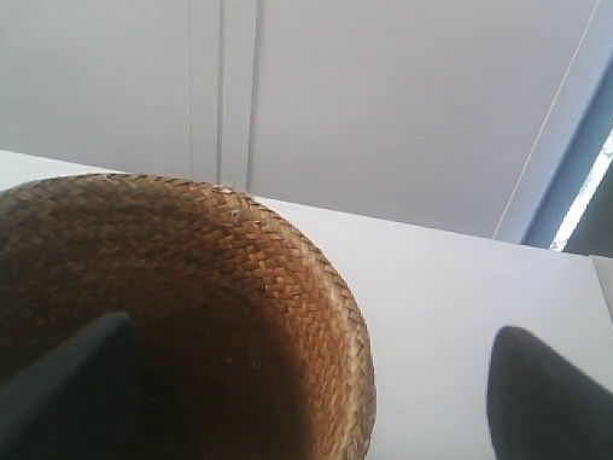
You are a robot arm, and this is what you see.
Which is farther out, pixel column 354, row 51 or pixel column 239, row 182? -> pixel column 239, row 182
Estimate depth: pixel column 179, row 108. I need it in centimetres. -> 127.2 cm
I need the actual distance from pixel column 208, row 12 to pixel column 176, row 29, not the on-screen one. I need it in centimetres. -> 7.6 cm
is pixel column 358, row 6 behind pixel column 295, row 151 depth-wise -> no
